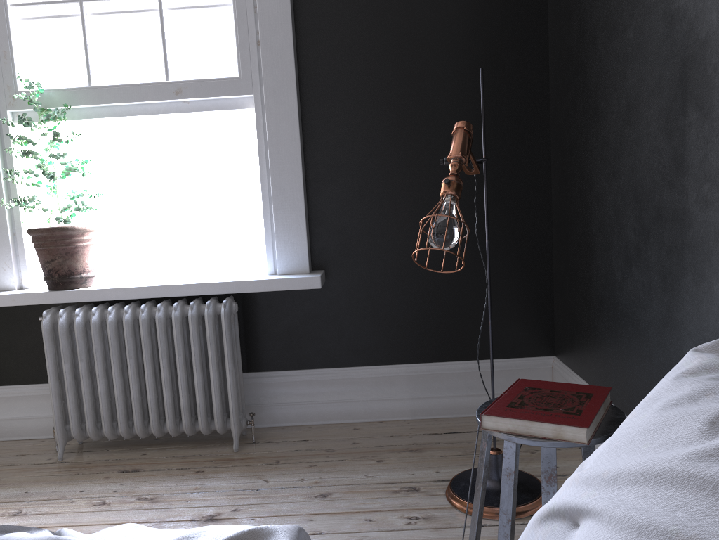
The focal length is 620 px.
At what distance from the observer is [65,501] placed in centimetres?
288

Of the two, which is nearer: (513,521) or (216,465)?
(513,521)

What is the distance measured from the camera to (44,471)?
3.24 meters

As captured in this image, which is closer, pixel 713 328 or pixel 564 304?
pixel 713 328

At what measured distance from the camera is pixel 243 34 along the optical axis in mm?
3345

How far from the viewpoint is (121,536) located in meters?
1.11

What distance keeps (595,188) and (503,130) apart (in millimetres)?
820

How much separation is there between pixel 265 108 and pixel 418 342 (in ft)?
5.17

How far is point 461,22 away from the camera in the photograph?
3.42 m

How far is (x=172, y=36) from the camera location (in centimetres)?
338

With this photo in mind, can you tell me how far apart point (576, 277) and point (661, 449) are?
247cm

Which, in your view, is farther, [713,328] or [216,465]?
[216,465]

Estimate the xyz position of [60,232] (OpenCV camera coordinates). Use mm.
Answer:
(-1569, -263, 3269)

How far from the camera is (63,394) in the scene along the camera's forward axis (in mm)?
3437

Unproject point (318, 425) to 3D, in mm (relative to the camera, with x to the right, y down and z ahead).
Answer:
(-243, 841, 3678)

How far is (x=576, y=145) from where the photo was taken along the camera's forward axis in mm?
3077

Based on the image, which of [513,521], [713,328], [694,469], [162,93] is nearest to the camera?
[694,469]

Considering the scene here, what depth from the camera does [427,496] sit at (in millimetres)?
2727

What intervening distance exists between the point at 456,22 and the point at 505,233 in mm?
1195

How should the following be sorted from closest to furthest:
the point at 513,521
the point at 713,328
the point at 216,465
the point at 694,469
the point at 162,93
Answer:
the point at 694,469
the point at 713,328
the point at 513,521
the point at 216,465
the point at 162,93

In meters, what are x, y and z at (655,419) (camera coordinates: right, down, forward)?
(0.43, 0.20, 0.90)

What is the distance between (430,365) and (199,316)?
4.43 ft

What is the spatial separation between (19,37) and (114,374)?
1902mm
